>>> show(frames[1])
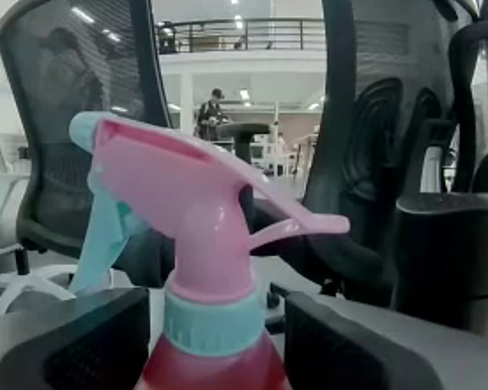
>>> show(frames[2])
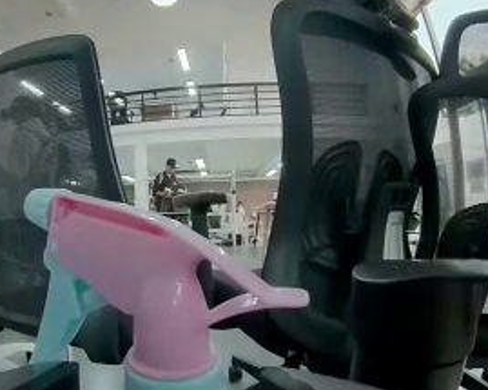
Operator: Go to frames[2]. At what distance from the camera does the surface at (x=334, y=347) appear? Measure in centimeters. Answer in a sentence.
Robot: Looking through the camera, the surface at (x=334, y=347) is about 46.1 cm away.
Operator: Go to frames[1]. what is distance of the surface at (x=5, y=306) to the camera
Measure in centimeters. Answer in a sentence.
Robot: Looking through the camera, the surface at (x=5, y=306) is about 69.9 cm away.
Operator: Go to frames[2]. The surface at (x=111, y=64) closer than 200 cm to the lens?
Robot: no
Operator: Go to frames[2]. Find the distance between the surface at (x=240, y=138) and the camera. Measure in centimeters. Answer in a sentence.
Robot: The distance between the lens and the surface at (x=240, y=138) is 488.5 cm.
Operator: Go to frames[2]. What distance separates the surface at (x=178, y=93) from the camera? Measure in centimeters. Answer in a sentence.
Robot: Relative to the camera, the surface at (x=178, y=93) sits at a depth of 517.2 cm.
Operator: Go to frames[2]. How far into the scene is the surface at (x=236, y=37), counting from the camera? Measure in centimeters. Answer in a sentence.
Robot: Relative to the camera, the surface at (x=236, y=37) sits at a depth of 497.7 cm.
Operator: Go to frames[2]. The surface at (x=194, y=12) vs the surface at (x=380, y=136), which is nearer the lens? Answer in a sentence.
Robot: Of the surface at (x=194, y=12) and the surface at (x=380, y=136), the lower depth value goes to the surface at (x=380, y=136).
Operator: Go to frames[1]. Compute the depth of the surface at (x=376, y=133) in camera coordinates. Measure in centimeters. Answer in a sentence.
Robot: The surface at (x=376, y=133) has a depth from the camera of 49.8 cm.
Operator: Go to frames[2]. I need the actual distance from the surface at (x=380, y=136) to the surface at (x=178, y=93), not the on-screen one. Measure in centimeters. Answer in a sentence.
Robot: In the real scene, the surface at (x=380, y=136) and the surface at (x=178, y=93) are separated by 517.2 cm, point to point.
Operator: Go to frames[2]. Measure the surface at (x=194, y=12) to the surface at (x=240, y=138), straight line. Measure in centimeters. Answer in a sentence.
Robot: In the real scene, the surface at (x=194, y=12) and the surface at (x=240, y=138) are separated by 256.3 cm, point to point.
